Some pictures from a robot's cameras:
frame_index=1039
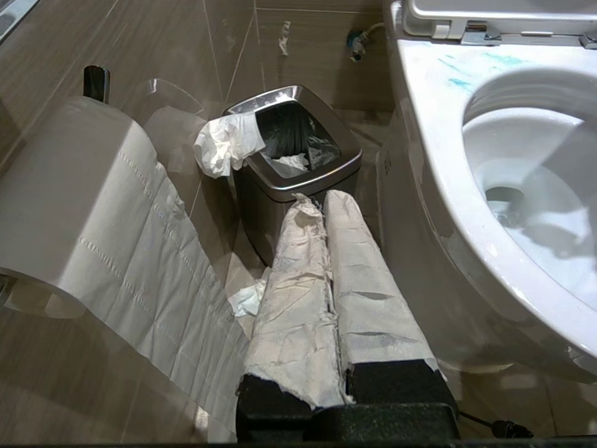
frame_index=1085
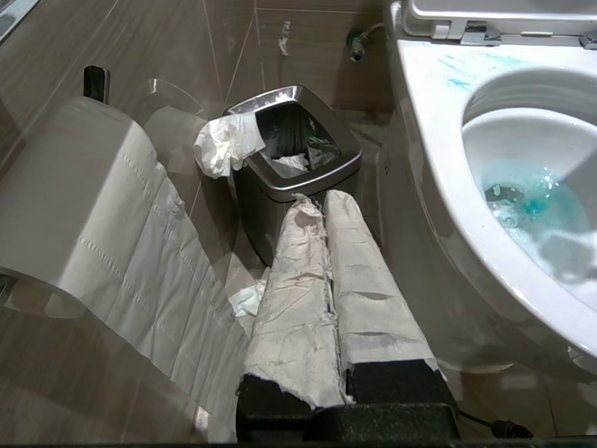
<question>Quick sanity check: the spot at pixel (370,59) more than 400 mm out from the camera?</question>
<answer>yes</answer>
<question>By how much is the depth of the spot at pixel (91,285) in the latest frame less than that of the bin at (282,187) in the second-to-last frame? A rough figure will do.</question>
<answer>414 mm</answer>
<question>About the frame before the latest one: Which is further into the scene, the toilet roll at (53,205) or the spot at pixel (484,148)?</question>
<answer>the spot at pixel (484,148)</answer>
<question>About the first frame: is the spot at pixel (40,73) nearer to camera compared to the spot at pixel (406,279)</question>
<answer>yes</answer>
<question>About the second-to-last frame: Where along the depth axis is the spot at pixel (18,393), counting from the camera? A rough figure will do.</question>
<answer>about 269 mm</answer>
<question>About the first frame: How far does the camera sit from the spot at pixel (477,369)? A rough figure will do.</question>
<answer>about 741 mm</answer>
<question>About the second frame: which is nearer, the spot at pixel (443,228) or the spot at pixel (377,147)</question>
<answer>the spot at pixel (443,228)</answer>
